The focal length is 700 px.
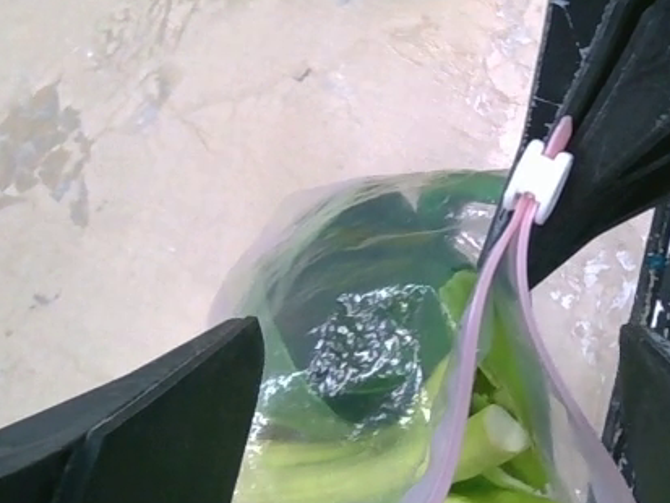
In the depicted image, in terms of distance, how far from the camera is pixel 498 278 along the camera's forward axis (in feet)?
0.50

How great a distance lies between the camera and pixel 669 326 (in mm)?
393

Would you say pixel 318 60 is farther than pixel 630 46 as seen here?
Yes

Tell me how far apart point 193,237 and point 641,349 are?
0.40 m

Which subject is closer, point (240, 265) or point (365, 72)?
point (240, 265)

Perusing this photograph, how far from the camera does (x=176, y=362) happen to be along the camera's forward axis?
0.12 meters

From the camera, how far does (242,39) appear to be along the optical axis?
520mm

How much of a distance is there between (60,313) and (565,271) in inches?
12.89

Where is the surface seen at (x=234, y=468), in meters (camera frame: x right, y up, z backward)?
(-0.018, -0.040, -0.138)

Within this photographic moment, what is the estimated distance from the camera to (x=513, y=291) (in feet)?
0.49

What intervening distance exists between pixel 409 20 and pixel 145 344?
0.28 meters

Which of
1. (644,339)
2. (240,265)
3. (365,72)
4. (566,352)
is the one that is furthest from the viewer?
(365,72)

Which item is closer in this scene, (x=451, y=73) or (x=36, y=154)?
(x=451, y=73)

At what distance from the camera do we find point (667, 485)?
0.10 meters

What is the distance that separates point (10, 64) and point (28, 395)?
0.803 ft

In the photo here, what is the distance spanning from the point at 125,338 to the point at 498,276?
37.2 cm

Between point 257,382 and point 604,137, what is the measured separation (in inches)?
3.44

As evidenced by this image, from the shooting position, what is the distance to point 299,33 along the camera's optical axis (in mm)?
510

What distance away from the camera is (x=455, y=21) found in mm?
482

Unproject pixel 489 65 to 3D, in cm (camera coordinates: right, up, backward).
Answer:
(10.6, 12.8, -46.7)

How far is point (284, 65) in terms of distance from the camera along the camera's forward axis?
50.6cm

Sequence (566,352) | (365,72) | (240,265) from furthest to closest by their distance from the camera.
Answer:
(365,72) > (240,265) > (566,352)

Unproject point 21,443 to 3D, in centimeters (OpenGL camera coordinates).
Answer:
(-3.6, -2.2, -9.1)
